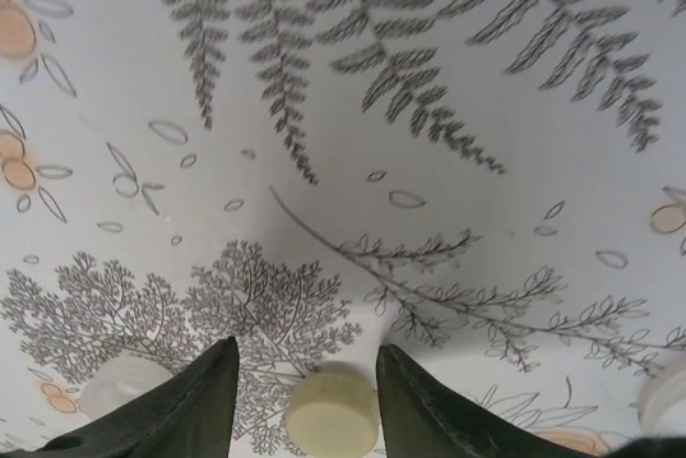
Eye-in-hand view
Operator: Is the whitish cap at (116,382) positioned less than 1 in from the arm's fingertips?
Robot: no
Operator: How big is the sideways gap from the hand to the yellowish cap at (333,415), and which way? Measure in inches.
Robot: right 0.3 in
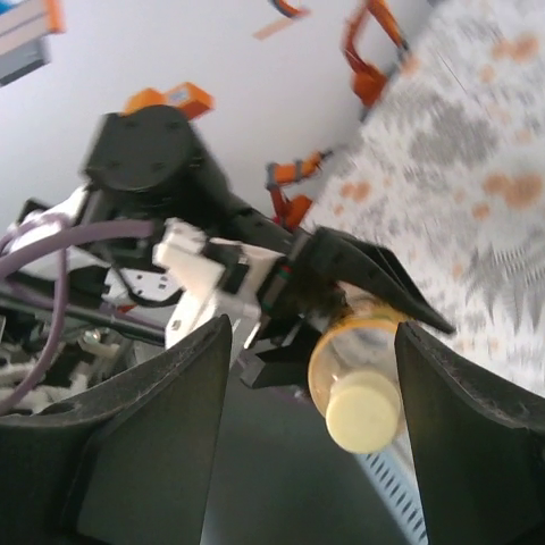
Operator: Is the cap at (355,411) positioned less than 4.3 in from the arm's fingertips?
Robot: yes
